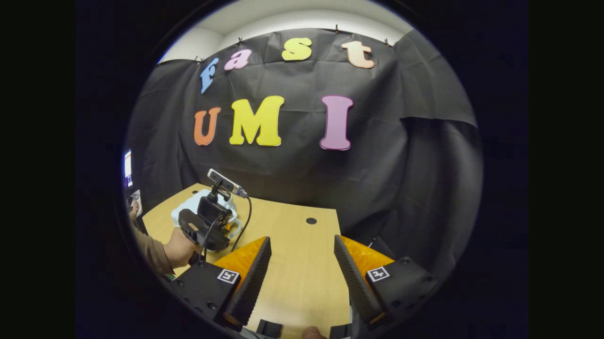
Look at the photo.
| the spot at pixel 323,172 range from camera (mm) | 840 |
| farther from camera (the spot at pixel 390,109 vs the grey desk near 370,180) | not in frame |
| depth of the spot at pixel 311,123 (mm) | 748 |
| bare light-wood desk visible | yes |
